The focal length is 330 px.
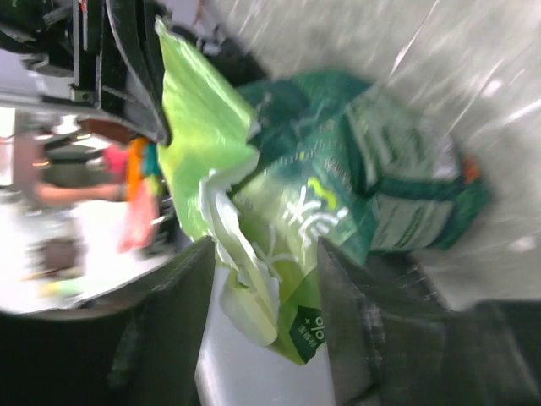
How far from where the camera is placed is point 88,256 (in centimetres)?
203.4

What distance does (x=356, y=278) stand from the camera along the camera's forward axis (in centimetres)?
9.4

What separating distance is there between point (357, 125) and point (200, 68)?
10.1cm

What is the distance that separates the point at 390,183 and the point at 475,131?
98mm

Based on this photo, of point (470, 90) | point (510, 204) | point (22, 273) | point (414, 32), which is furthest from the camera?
point (22, 273)

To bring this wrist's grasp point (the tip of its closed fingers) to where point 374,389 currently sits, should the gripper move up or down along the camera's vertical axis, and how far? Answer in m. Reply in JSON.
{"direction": "down", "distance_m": 0.021}

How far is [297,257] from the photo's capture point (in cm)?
16.8

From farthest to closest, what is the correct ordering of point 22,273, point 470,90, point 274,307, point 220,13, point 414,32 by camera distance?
point 22,273 → point 220,13 → point 414,32 → point 470,90 → point 274,307

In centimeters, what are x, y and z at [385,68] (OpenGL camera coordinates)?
(10.0, 12.2, -30.4)

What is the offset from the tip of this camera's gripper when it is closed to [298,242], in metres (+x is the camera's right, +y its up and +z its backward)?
(0.017, -0.003, -0.023)

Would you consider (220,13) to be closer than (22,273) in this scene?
Yes

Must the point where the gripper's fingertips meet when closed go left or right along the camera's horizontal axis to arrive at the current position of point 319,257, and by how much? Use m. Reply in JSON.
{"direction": "right", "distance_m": 0.024}

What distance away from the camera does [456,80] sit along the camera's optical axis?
248mm

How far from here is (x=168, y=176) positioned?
0.25 m

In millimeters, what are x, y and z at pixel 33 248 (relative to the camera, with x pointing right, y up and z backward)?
(-1467, -283, -1982)

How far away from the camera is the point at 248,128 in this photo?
0.18 meters

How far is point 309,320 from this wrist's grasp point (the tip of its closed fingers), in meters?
0.04

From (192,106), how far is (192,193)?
6.6 cm

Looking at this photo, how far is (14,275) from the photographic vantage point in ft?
6.70

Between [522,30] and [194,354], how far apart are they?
0.877 ft

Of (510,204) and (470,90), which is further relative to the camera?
(470,90)

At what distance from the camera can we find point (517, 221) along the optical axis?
0.701 feet

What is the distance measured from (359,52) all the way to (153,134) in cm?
21.4

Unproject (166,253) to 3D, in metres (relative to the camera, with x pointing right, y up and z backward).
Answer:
(-0.280, -0.132, -0.841)

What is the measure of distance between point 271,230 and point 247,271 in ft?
0.10

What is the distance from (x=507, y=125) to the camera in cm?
21.9

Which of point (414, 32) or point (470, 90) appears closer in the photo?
point (470, 90)
